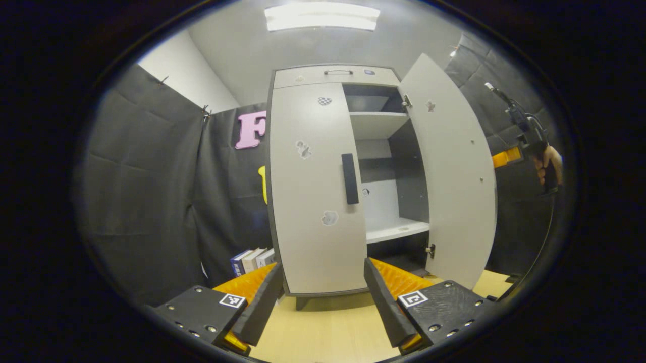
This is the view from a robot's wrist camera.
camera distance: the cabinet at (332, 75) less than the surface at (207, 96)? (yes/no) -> yes
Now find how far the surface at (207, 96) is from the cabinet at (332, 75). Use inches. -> roughly 75.2 inches
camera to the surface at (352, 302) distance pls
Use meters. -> roughly 0.447 meters
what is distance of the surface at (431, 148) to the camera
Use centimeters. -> roughly 40.6 centimeters
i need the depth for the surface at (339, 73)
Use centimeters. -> roughly 49.6 centimeters
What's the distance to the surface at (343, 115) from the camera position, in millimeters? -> roughly 466 millimeters
